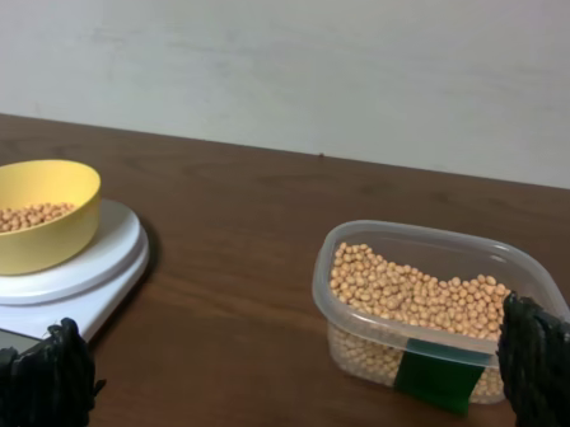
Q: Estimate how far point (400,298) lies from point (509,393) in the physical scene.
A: about 0.21 m
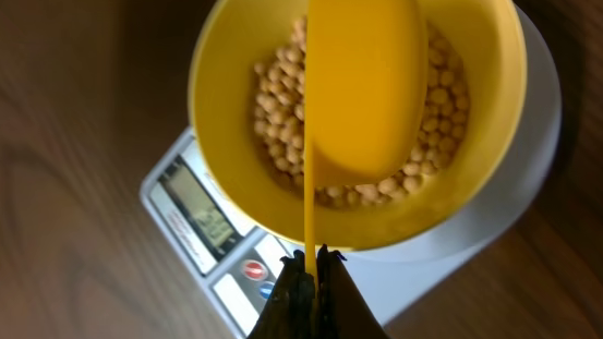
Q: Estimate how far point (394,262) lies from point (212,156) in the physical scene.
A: about 0.09 m
